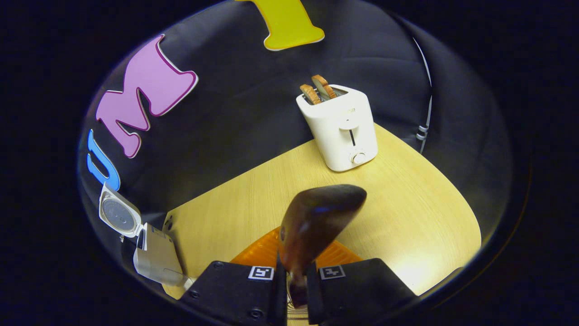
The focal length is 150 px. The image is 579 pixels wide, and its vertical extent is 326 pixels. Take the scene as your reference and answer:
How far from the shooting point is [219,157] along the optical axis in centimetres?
41.1

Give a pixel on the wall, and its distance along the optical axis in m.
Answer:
(235, 117), 0.335 m

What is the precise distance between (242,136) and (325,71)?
311 millimetres

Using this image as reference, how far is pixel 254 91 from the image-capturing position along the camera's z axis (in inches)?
11.76

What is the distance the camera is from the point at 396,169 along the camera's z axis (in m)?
0.244

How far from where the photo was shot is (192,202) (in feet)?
1.713

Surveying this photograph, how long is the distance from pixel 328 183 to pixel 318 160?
0.312 feet

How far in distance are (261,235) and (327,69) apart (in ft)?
1.628

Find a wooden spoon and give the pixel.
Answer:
[316, 222]

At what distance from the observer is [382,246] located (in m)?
0.161

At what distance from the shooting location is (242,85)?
0.274 metres

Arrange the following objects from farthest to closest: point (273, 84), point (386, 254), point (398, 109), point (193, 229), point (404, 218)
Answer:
1. point (193, 229)
2. point (398, 109)
3. point (273, 84)
4. point (404, 218)
5. point (386, 254)

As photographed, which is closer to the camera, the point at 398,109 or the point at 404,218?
the point at 404,218

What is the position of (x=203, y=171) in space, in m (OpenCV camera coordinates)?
(-0.290, 0.016, 0.424)

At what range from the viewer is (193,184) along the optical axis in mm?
452

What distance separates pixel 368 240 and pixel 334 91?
1.175 feet

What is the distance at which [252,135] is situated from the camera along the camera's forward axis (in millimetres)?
396

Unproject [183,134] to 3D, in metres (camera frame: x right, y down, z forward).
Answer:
(-0.280, -0.098, 0.300)

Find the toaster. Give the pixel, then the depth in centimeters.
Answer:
(341,129), 22.9 centimeters

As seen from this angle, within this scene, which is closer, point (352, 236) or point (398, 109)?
point (352, 236)
